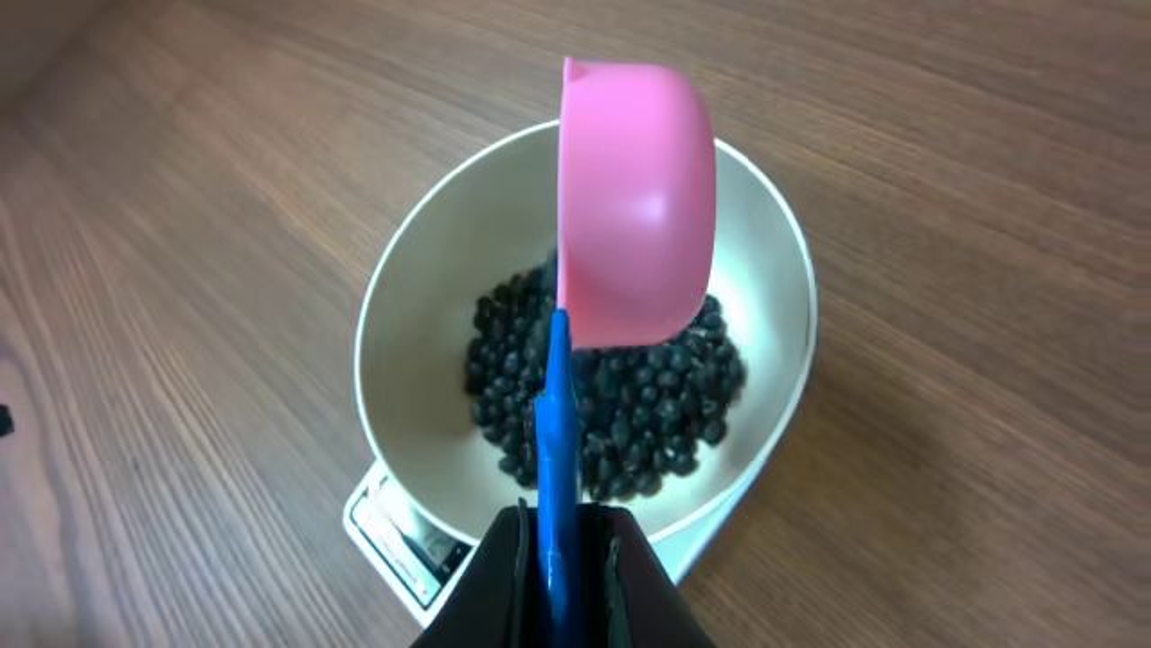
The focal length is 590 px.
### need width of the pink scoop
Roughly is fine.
It measures about 0.03 m.

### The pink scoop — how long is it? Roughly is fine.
I'd say 0.07 m.

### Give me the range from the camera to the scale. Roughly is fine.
Somewhere near 0.28 m.

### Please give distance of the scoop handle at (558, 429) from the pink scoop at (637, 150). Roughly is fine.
It's about 0.07 m.

